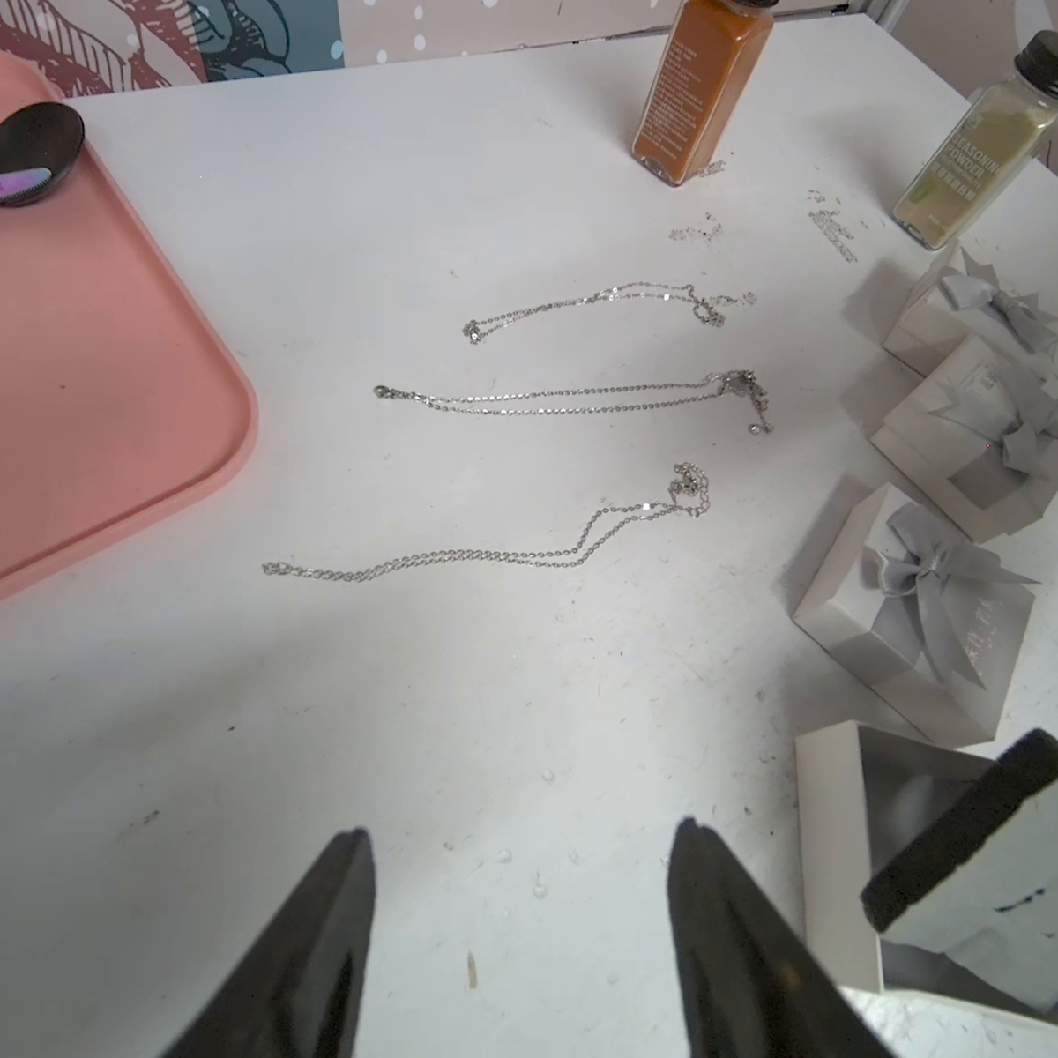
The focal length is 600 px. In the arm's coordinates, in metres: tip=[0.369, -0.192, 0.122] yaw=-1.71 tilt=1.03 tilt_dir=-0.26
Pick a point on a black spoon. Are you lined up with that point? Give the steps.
Black spoon: at (40, 137)
Spot straight below the gripper: (451, 877)
Error right in the picture ≈ -0.202 m
Error up in the picture ≈ 0.265 m
Picture right, in the arm's axes = (cos(yaw), sin(yaw)) = (cos(-1.71), sin(-1.71)) = (-0.139, -0.990)
Picture up, in the arm's axes = (-sin(yaw), cos(yaw)) = (0.990, -0.139)
Move = error right × picture right + error up × picture up = -0.202 × (-0.139, -0.990) + 0.265 × (0.990, -0.139) = (0.290, 0.163) m
Target = tip + move = (0.369, -0.192) + (0.290, 0.163) = (0.659, -0.029) m
Distance to move = √(0.290² + 0.163²) = 0.333 m
Lined up (within 0.02 m)? 0.333 ≥ 0.02, so no
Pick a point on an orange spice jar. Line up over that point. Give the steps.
Orange spice jar: at (697, 85)
Spot straight below the gripper: (451, 877)
Error right in the picture ≈ 0.109 m
Error up in the picture ≈ 0.360 m
Picture right, in the arm's axes = (cos(yaw), sin(yaw)) = (cos(-1.71), sin(-1.71)) = (-0.139, -0.990)
Picture up, in the arm's axes = (-sin(yaw), cos(yaw)) = (0.990, -0.139)
Move = error right × picture right + error up × picture up = 0.109 × (-0.139, -0.990) + 0.360 × (0.990, -0.139) = (0.341, -0.158) m
Target = tip + move = (0.369, -0.192) + (0.341, -0.158) = (0.710, -0.350) m
Distance to move = √(0.341² + (-0.158)²) = 0.376 m
Already lined up (within 0.02 m)? 0.376 ≥ 0.02, so no
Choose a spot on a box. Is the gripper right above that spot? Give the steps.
Box: at (944, 431)
Spot straight below the gripper: (451, 877)
Error right in the picture ≈ 0.218 m
Error up in the picture ≈ 0.170 m
Picture right, in the arm's axes = (cos(yaw), sin(yaw)) = (cos(-1.71), sin(-1.71)) = (-0.139, -0.990)
Picture up, in the arm's axes = (-sin(yaw), cos(yaw)) = (0.990, -0.139)
Move = error right × picture right + error up × picture up = 0.218 × (-0.139, -0.990) + 0.170 × (0.990, -0.139) = (0.138, -0.239) m
Target = tip + move = (0.369, -0.192) + (0.138, -0.239) = (0.507, -0.431) m
Distance to move = √(0.138² + (-0.239)²) = 0.276 m
Lined up (within 0.02 m)? 0.276 ≥ 0.02, so no
